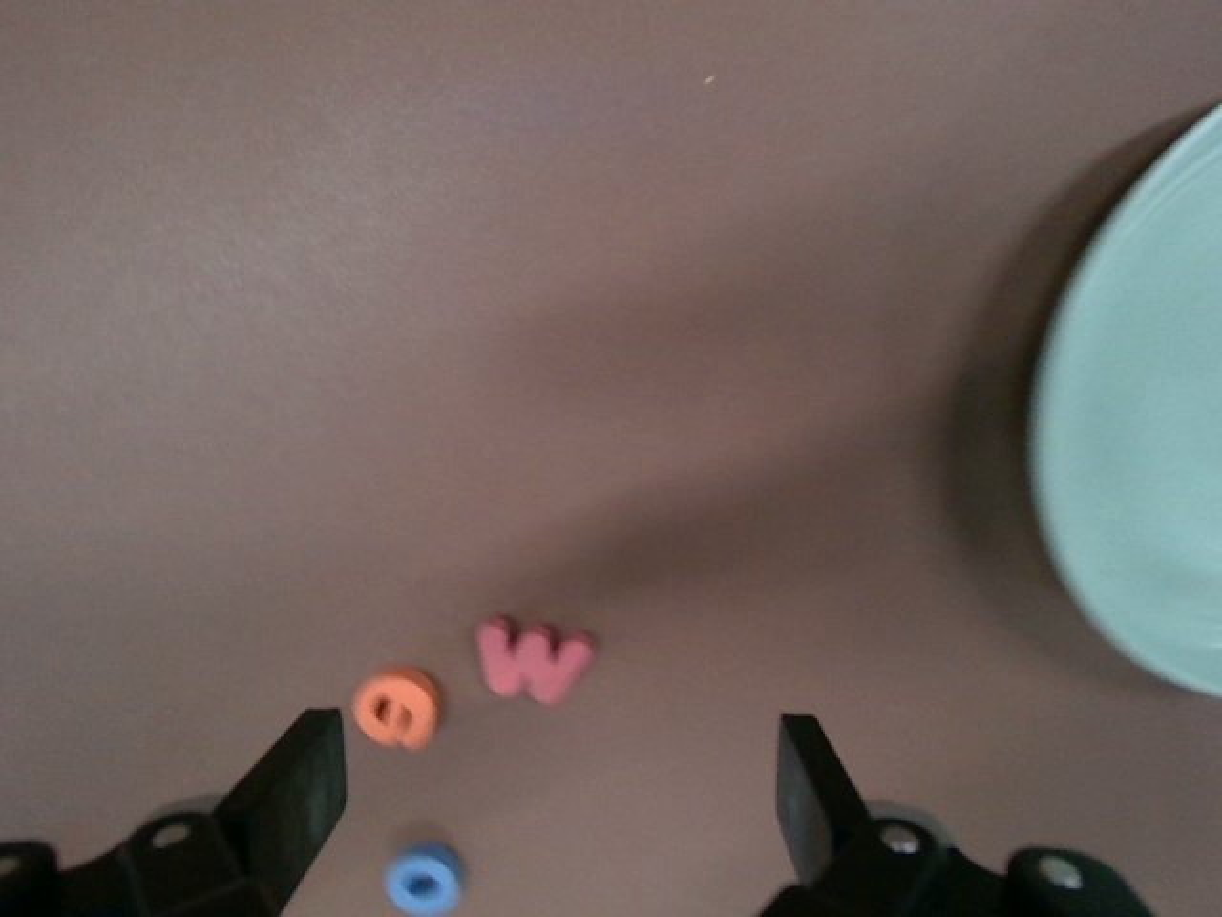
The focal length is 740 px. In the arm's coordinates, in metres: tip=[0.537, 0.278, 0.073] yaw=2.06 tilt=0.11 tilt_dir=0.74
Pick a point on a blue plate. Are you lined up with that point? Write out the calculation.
Blue plate: at (1127, 405)
Spot straight below the gripper: (573, 589)
Error right in the picture ≈ 0.173 m
Error up in the picture ≈ 0.060 m
Picture right, in the arm's axes = (cos(yaw), sin(yaw)) = (cos(2.06), sin(2.06)) = (-0.470, 0.883)
Picture up, in the arm's axes = (-sin(yaw), cos(yaw)) = (-0.883, -0.470)
Move = error right * picture right + error up * picture up = 0.173 * (-0.470, 0.883) + 0.060 * (-0.883, -0.470) = (-0.134, 0.125) m
Target = tip + move = (0.537, 0.278) + (-0.134, 0.125) = (0.403, 0.403) m
Length of the move = sqrt((-0.134)^2 + 0.125^2) = 0.183 m
Lined up (within 0.02 m)? 0.183 >= 0.02, so no
